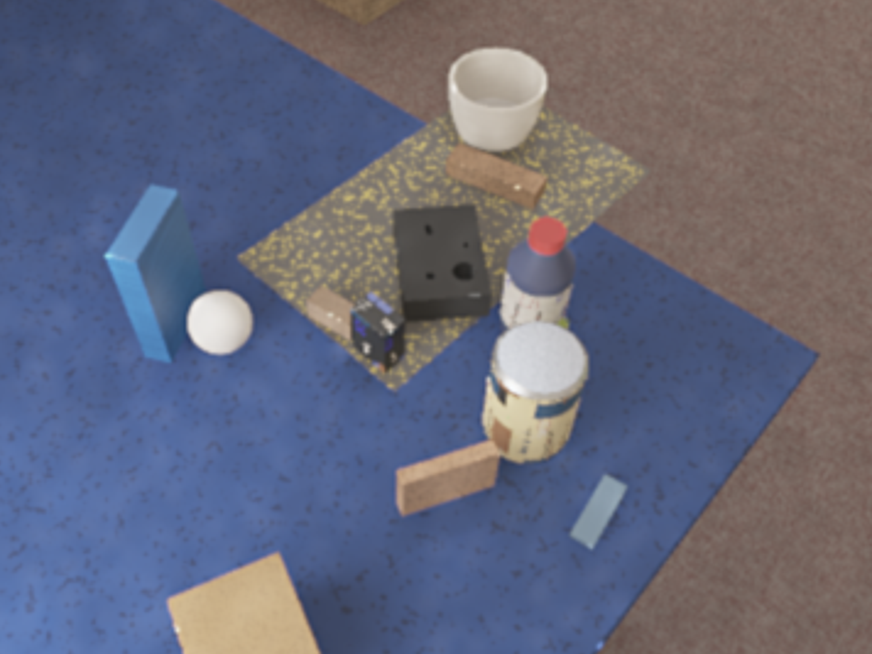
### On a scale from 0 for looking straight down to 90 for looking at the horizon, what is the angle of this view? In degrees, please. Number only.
36

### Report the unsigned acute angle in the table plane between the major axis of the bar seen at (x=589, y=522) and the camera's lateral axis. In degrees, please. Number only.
58

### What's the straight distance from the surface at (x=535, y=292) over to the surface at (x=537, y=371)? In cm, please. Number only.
10

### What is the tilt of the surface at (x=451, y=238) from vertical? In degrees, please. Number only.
89

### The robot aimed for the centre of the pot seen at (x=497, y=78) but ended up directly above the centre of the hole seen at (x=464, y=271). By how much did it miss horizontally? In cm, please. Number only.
24

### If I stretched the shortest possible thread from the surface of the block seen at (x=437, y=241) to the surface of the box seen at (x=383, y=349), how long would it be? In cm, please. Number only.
3

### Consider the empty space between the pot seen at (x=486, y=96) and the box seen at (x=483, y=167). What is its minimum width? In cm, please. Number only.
2

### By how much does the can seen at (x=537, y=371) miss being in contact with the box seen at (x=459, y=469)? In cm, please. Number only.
2

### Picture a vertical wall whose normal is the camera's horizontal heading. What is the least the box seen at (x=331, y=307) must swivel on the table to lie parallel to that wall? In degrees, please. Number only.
34

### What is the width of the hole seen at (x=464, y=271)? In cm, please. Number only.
2

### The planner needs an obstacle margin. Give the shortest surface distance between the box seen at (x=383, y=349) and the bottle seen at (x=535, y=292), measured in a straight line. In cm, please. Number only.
10

